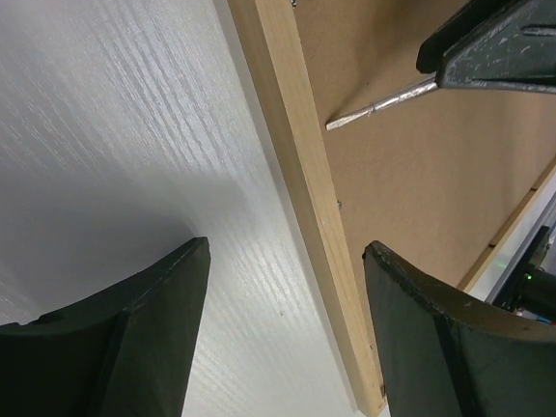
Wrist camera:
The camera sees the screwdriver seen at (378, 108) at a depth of 18.4 cm.
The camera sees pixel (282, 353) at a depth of 21.3 cm.
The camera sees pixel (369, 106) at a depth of 18.5 cm.
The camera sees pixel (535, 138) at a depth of 39.2 cm.
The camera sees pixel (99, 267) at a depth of 12.7 cm.
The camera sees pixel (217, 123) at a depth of 13.9 cm.
